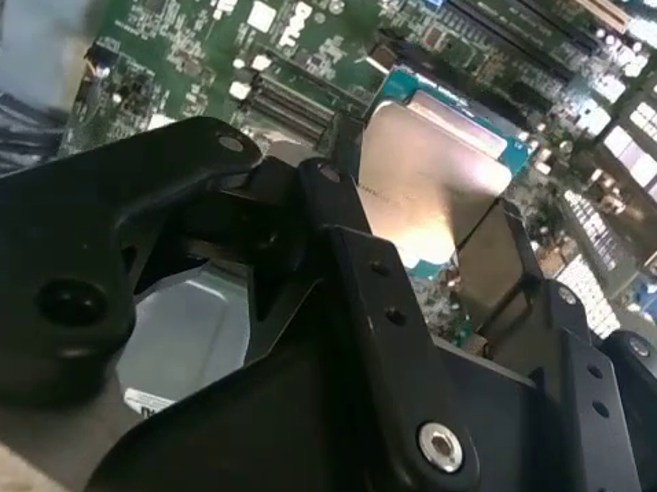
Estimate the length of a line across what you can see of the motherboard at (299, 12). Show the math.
Physical size ≈ 29.3 cm
Edges: (106, 12), (634, 12)
Size in the image = 634 - 106 = 528 px
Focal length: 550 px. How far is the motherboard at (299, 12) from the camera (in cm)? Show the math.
Depth = focal length × physical size / size in the image = 550 × 29.3 / 528 = 30.5 cm
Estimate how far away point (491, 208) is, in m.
0.151
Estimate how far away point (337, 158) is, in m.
0.126
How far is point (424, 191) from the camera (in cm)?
14.5
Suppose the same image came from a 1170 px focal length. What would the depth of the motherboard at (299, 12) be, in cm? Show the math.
Depth = focal length × physical size / size in the image = 1170 × 29.3 / 528 = 64.9 cm
